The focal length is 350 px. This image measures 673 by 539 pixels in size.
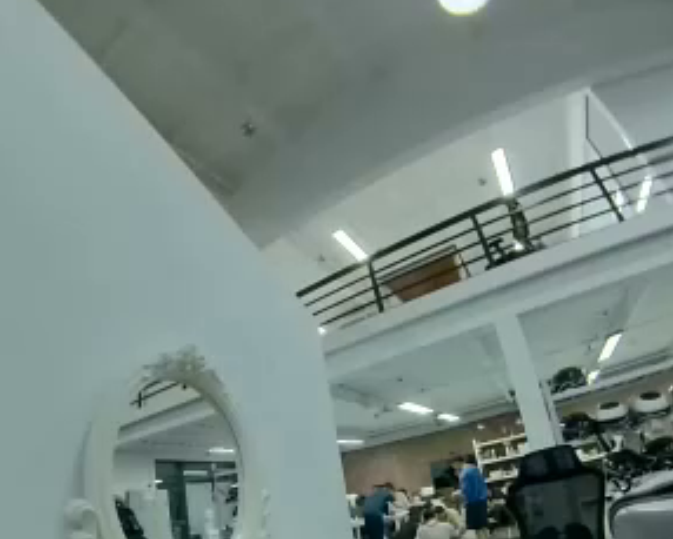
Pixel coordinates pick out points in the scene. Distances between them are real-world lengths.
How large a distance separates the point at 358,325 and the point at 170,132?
3286mm

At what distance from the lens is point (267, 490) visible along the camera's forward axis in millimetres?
938

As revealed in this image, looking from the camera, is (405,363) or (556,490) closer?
(556,490)

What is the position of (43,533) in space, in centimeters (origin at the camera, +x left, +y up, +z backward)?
(58.4, -46.1, -43.2)

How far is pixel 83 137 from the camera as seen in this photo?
1.03 metres

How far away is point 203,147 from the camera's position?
4500mm

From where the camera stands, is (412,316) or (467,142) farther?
(467,142)

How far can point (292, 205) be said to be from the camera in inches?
202.44

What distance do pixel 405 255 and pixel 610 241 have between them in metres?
1.99

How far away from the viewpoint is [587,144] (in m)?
4.17

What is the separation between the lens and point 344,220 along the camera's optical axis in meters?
5.20

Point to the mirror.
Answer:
[182, 474]

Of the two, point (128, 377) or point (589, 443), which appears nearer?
point (128, 377)

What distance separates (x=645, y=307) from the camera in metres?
2.93

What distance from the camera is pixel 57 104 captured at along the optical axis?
3.226ft

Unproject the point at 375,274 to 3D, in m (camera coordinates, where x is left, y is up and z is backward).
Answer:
(-0.400, -0.042, -3.759)

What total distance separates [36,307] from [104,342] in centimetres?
18.6

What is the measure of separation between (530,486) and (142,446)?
5.954 feet
